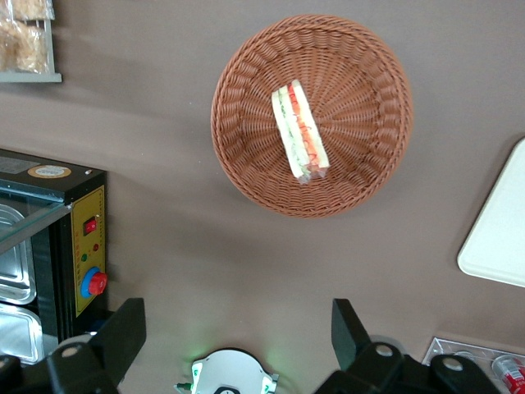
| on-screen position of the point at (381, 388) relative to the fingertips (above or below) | Below. |
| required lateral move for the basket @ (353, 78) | Right. |
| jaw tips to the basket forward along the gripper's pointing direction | 13.7 inches. |
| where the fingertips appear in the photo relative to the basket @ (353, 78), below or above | Below. |
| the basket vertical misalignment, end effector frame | 7.2 inches up. |
